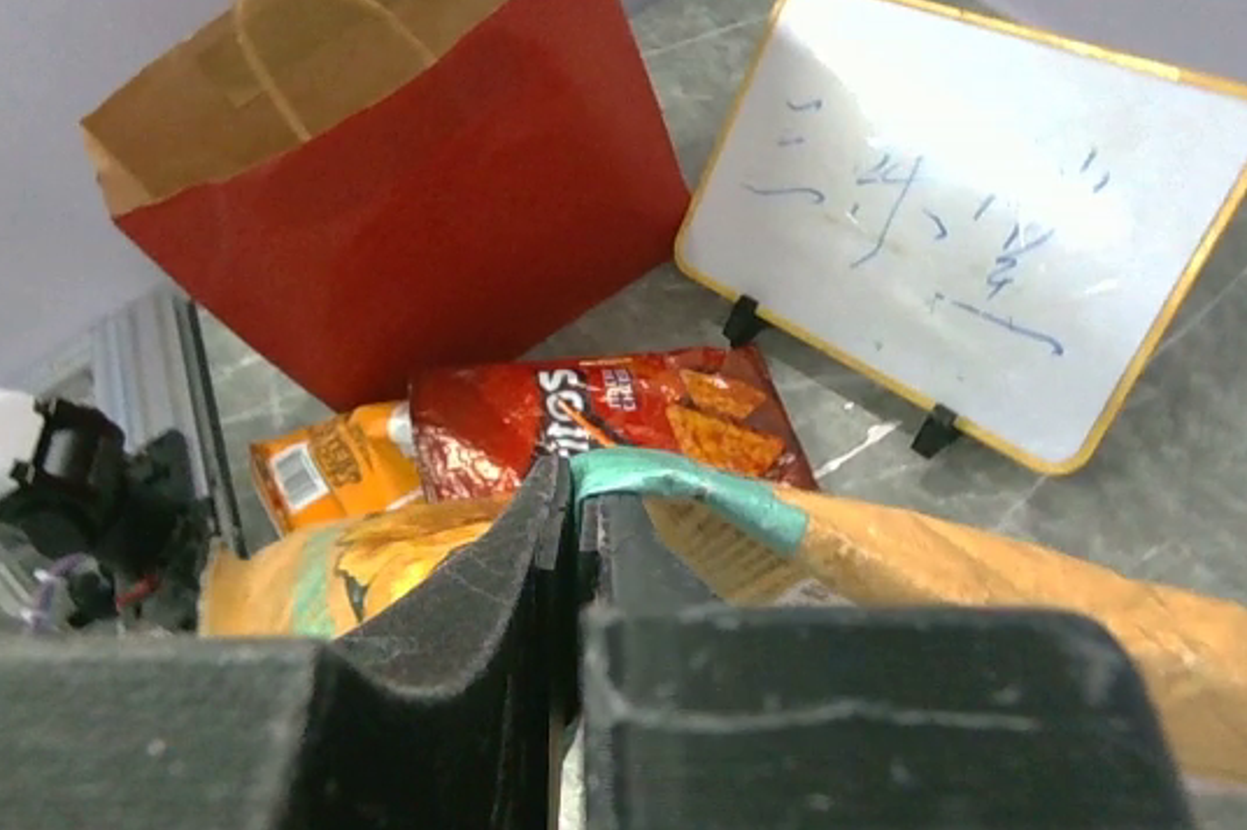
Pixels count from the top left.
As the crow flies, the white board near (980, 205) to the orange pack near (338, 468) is 41.6 cm.
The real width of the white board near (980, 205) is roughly 20.9 cm.
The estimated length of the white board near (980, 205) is 29.6 cm.
